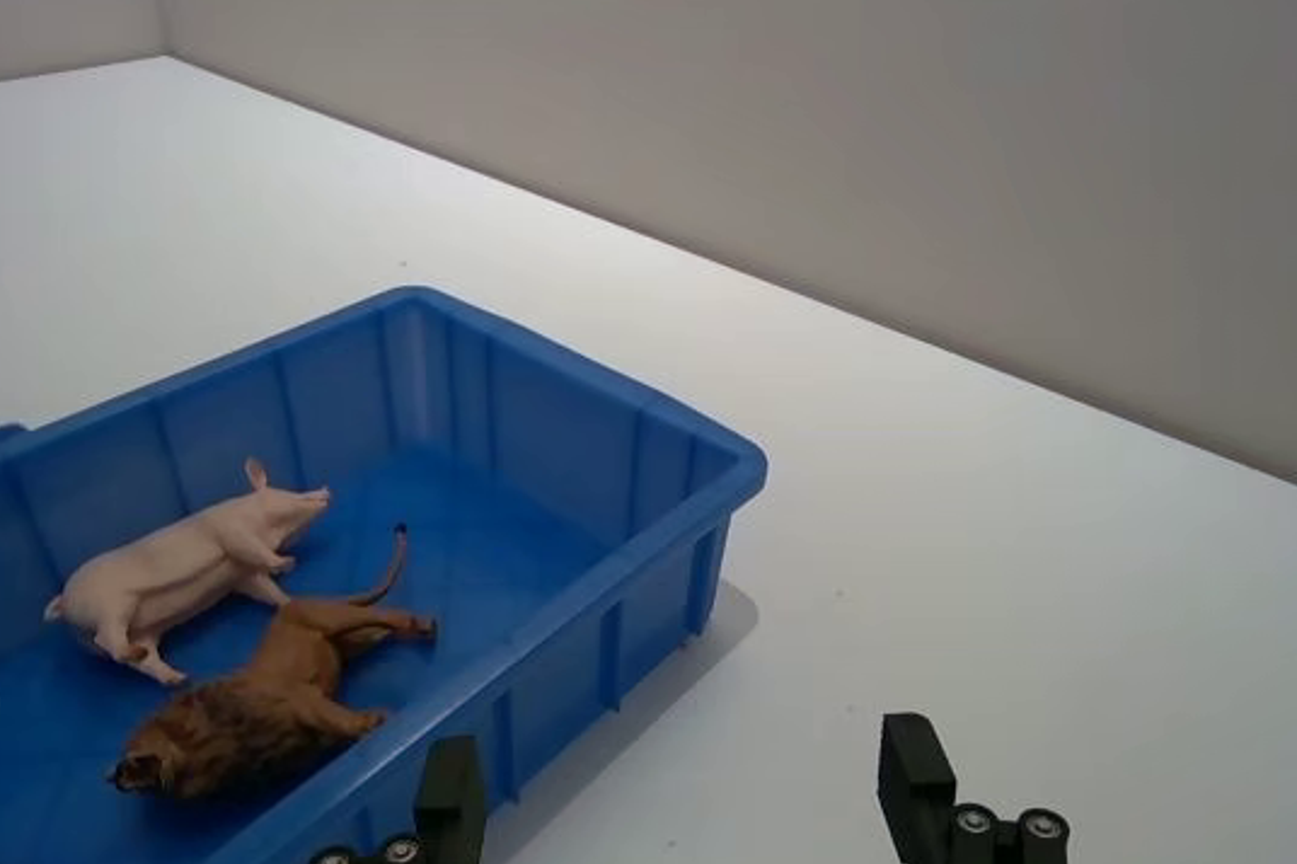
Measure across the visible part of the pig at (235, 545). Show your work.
True size ≈ 8.5 cm
Endpoints: (100, 647), (309, 491)
Apparent size = √((309 − 100)² + (647 − 491)²) = 261 px
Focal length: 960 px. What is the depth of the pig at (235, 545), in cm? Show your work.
Distance from the camera = focal length × true size / apparent size = 960 × 8.5 / 261 = 31.3 cm
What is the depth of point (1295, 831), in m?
0.30
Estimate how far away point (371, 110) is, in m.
0.72
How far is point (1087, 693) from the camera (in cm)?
34.1
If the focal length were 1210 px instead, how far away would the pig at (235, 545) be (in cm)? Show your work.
Distance from the camera = focal length × true size / apparent size = 1210 × 8.5 / 261 = 39.4 cm
